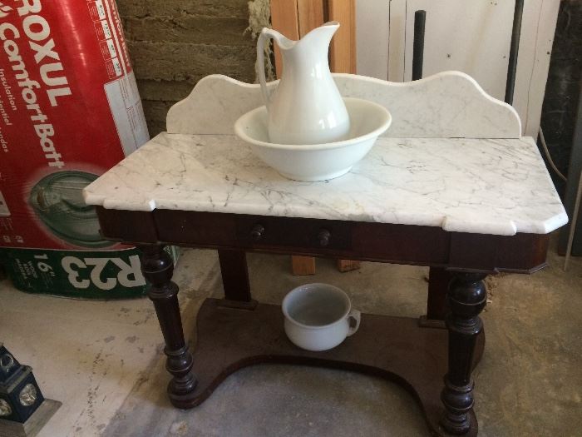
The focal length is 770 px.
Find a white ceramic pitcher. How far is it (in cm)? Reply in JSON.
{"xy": [303, 90], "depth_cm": 178.5}
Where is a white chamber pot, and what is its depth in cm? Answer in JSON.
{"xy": [318, 316], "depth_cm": 237.8}
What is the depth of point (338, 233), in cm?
175.8
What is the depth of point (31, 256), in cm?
267.5
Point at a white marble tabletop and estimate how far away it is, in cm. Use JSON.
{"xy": [360, 193], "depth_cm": 176.8}
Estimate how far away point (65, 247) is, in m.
2.596
